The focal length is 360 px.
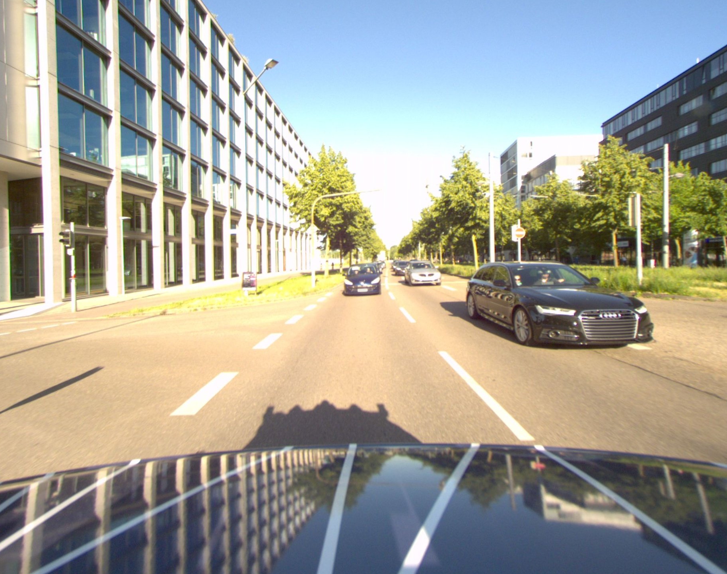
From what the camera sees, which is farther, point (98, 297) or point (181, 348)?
point (98, 297)

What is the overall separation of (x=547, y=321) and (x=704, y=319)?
620 cm

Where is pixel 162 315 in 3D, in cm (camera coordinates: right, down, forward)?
(-733, 103, 1309)

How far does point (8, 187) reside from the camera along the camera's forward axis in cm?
1806

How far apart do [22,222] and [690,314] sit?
3034 cm

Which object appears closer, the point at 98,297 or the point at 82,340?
the point at 82,340

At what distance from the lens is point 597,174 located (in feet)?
93.4

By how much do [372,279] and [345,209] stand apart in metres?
12.7

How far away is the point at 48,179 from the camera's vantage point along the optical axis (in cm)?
1643

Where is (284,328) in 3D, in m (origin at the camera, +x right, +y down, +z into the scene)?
(-2.06, 1.05, 9.50)

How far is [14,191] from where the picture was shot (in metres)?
20.1

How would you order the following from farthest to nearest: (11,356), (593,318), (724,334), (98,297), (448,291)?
1. (98,297)
2. (448,291)
3. (724,334)
4. (11,356)
5. (593,318)

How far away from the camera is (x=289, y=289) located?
20.9 metres

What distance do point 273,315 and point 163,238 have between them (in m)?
17.9

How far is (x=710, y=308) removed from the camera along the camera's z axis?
10.9 metres

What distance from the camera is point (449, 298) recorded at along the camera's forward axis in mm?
15386

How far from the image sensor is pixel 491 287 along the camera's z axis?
7.98 meters

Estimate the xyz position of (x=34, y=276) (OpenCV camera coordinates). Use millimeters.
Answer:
(-21318, -727, 22856)

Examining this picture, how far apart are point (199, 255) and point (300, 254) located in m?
32.4

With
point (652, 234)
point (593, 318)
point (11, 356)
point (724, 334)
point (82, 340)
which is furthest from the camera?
point (652, 234)

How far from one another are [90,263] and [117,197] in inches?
172

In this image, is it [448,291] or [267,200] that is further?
[267,200]

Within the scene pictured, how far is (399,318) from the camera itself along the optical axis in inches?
412
